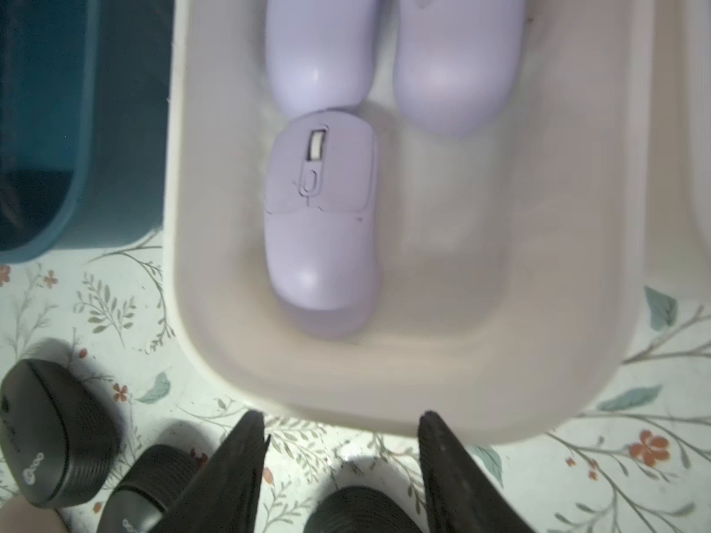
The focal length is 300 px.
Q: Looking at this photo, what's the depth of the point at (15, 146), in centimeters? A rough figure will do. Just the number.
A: 21
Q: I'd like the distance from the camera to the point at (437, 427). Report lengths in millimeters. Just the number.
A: 87
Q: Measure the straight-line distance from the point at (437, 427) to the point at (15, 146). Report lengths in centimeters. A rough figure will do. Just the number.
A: 32
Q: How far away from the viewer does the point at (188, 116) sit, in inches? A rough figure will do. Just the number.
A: 5
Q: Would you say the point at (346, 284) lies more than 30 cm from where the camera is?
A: no
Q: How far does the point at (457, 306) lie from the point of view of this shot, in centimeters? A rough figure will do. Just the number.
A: 16
